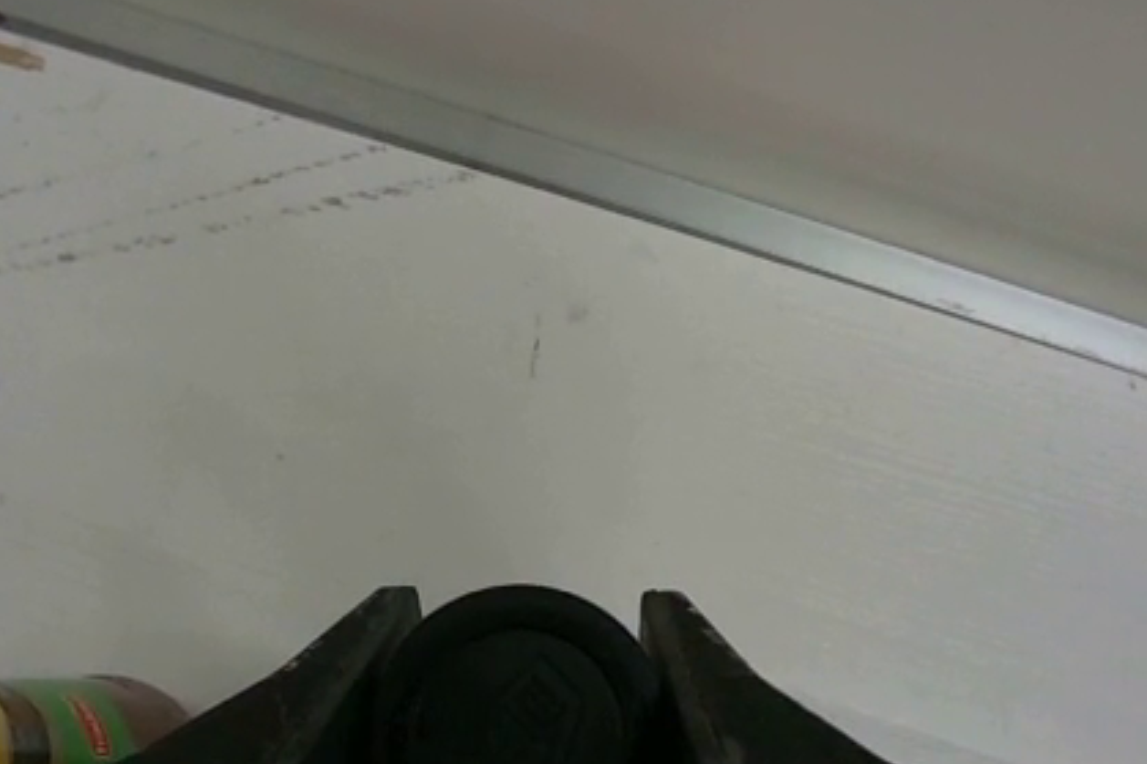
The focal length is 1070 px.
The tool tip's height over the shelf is 21.1cm.
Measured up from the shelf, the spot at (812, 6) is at 9.1cm.
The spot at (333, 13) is 1.9cm above the shelf.
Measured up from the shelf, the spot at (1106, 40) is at 11.2cm.
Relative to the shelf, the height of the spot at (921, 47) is 8.9cm.
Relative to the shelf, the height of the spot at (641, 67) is 4.0cm.
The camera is 35.8cm above the shelf.
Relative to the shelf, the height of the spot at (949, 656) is 0.0cm.
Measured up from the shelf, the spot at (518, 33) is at 3.8cm.
